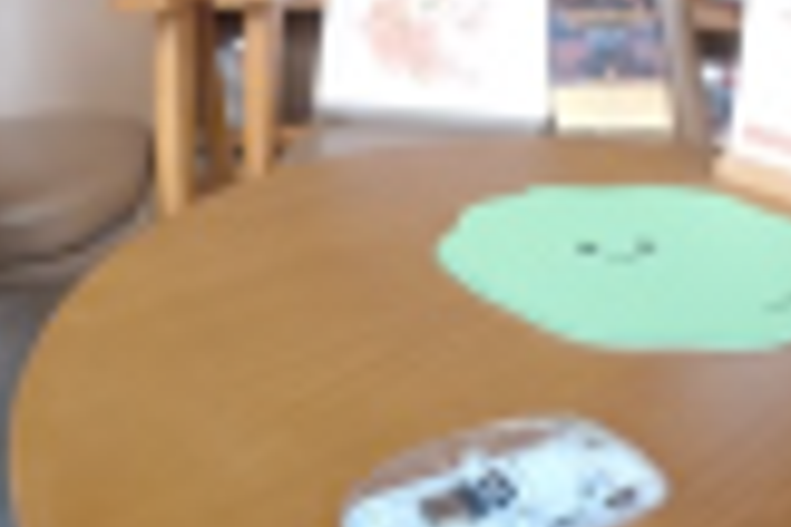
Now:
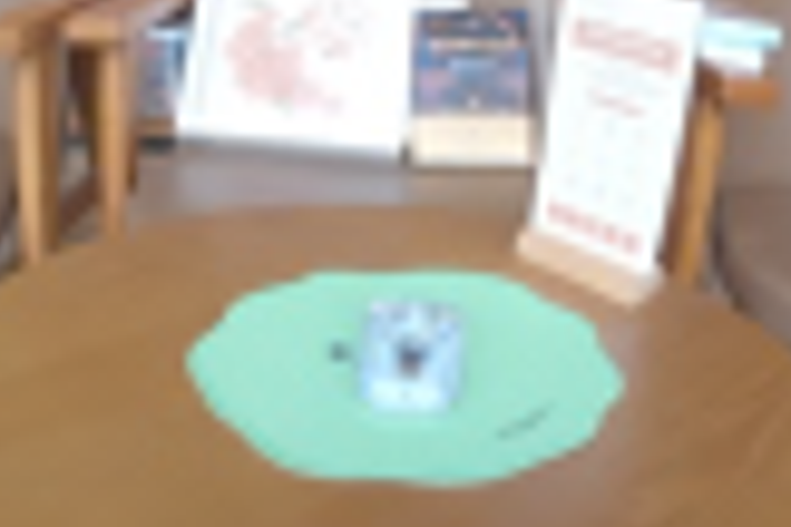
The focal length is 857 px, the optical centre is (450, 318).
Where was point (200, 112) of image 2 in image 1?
[338, 84]
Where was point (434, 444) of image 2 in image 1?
[705, 319]
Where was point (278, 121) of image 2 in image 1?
[418, 93]
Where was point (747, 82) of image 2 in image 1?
out of view
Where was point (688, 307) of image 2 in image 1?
out of view
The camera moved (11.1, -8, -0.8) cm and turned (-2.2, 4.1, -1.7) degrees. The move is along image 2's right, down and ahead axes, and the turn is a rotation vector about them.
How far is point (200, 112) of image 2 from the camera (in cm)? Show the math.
Same point in image 1: (338, 84)
Lens distortion: too large to triangulate
Depth ≈ 104.3 cm
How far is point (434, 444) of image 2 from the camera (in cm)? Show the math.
Same point in image 1: (705, 319)
Lens distortion: too large to triangulate
Depth ≈ 44.9 cm
